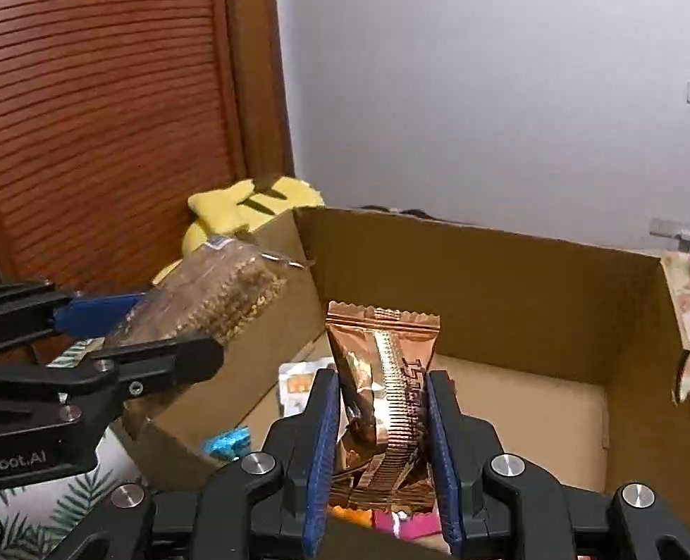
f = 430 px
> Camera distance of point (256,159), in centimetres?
About 120 cm.
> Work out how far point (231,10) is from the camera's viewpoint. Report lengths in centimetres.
About 97 cm.
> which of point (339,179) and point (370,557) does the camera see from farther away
Point (339,179).
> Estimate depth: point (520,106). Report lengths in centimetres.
About 159 cm.
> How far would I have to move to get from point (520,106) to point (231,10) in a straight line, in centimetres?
About 121 cm.
